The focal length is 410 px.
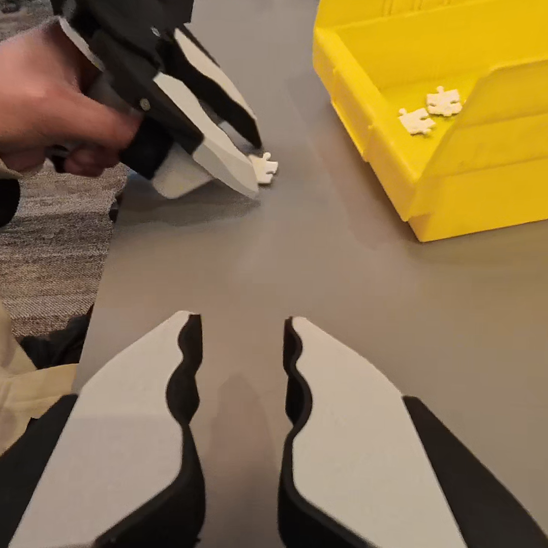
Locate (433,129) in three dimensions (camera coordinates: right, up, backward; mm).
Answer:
(118, 102, -349)

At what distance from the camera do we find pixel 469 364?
0.208 meters

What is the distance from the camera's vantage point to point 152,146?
0.905 ft

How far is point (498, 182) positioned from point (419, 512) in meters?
0.214

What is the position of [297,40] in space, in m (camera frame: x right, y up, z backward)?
(0.021, 0.236, -0.499)

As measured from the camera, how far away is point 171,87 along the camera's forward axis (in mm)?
260

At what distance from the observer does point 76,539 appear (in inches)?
2.12

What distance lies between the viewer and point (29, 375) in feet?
0.779

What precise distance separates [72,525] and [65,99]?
0.261 meters

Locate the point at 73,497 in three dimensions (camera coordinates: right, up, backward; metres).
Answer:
(-0.034, -0.038, -0.060)

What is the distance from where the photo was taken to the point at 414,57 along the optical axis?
0.387 meters

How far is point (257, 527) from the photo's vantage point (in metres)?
0.154

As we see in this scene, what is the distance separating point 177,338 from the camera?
0.354 ft

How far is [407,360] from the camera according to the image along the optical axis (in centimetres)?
21.1
